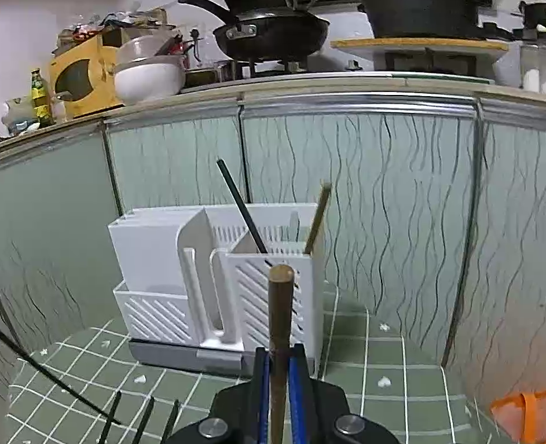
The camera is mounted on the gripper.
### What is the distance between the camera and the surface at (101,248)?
0.936 m.

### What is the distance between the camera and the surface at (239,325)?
0.367 m.

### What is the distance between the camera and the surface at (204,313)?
0.377 m.

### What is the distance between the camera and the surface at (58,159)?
0.782 m.

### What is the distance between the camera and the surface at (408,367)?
0.376 m.

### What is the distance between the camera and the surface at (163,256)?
0.371 m.

